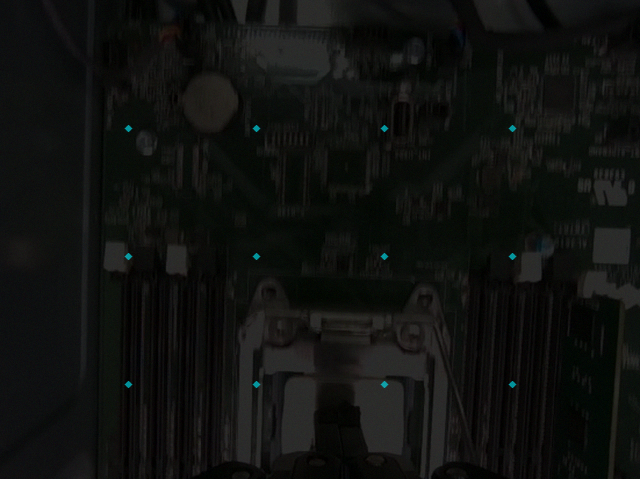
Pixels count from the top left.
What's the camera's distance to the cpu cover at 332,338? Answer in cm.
16.2
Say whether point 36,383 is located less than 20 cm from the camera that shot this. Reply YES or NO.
YES
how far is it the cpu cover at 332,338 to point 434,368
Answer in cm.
3.9
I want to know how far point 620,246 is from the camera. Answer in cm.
16.8
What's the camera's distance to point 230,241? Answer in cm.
16.5
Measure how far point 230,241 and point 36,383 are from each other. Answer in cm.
7.4
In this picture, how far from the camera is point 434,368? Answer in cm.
16.7
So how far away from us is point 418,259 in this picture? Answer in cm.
16.7
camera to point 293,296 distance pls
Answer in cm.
16.7
